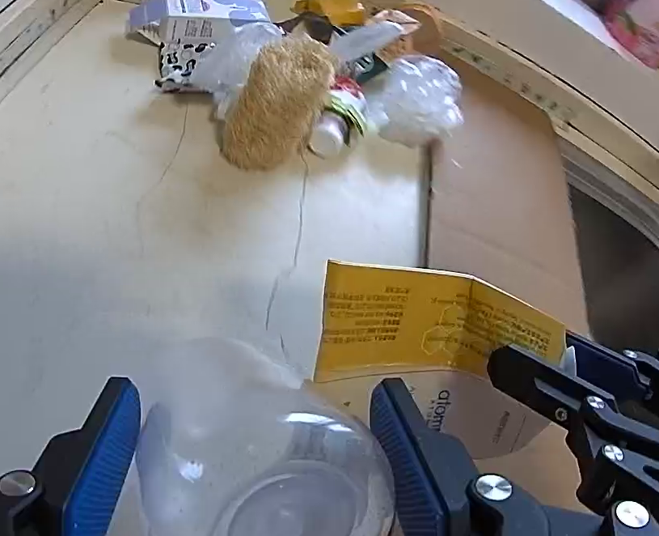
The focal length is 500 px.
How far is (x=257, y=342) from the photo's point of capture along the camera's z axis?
0.27 meters

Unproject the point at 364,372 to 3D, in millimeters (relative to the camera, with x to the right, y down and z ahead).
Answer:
(14, 39, 186)

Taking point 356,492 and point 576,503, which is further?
point 576,503

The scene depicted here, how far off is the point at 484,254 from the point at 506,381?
0.621 feet

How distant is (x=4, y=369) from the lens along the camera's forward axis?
0.676ft

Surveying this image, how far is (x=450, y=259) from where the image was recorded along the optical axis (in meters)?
0.34

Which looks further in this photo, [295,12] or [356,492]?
[295,12]

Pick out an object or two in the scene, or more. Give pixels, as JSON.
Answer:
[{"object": "clear plastic bottle", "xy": [264, 493]}]

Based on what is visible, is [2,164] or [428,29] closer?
[2,164]

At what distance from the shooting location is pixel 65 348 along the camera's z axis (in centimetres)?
22.4

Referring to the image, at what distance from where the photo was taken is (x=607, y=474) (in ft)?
0.38

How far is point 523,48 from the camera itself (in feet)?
1.60

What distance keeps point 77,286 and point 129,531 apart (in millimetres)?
131

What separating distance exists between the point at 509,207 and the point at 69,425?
35.4cm

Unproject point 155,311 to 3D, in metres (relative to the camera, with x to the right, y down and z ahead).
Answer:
(-0.092, 0.023, 0.253)

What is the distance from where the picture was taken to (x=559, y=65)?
49.1 cm

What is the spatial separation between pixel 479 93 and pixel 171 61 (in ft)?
0.99

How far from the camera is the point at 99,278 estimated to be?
249 mm
